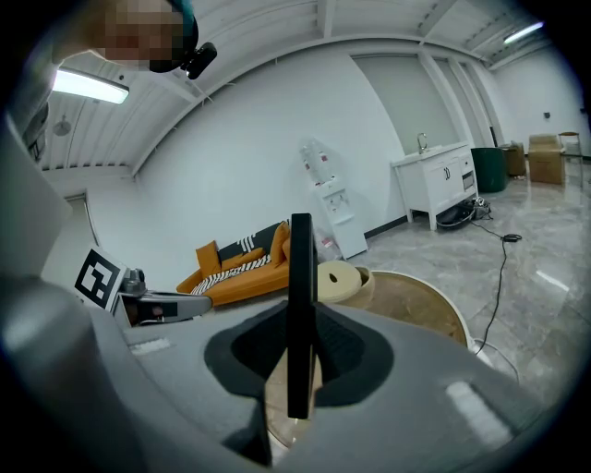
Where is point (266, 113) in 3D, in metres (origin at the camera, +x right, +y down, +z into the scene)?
(-0.399, -1.477, 1.408)

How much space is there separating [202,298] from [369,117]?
2.17 m

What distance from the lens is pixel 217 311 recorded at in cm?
151.4

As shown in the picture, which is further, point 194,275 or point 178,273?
point 178,273

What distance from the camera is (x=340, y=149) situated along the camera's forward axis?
1484mm

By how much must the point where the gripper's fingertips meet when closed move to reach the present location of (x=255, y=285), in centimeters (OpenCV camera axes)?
(-39.9, 45.3, 113.0)

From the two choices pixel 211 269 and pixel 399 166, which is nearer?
pixel 399 166

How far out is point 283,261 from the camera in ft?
4.08

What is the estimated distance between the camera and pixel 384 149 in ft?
4.69

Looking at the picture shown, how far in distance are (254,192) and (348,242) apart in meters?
1.28

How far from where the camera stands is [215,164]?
1616mm

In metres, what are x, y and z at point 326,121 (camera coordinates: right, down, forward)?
(0.332, -1.320, 1.401)

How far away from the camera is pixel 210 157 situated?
62.66 inches

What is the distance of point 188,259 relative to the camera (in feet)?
6.74

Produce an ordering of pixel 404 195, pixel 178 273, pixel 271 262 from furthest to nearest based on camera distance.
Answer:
pixel 178 273 → pixel 404 195 → pixel 271 262

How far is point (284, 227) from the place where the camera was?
1221 mm

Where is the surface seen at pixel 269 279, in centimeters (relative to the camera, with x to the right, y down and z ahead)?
(-26.3, 42.5, 120.3)

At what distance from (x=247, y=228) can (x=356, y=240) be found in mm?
1392

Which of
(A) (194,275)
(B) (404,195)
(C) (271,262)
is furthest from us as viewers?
(A) (194,275)

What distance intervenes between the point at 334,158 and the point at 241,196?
1.25 metres

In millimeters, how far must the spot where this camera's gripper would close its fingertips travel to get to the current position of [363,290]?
350

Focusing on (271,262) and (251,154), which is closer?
(271,262)

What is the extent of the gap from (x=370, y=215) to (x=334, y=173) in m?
0.72

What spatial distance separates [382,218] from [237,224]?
76.23 inches

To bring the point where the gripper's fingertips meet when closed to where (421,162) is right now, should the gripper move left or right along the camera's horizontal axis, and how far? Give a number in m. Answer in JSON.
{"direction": "right", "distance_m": 1.200}

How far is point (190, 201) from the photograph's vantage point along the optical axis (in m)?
1.78

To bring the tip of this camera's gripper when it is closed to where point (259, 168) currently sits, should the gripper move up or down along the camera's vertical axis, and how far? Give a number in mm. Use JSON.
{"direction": "up", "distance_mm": 836}
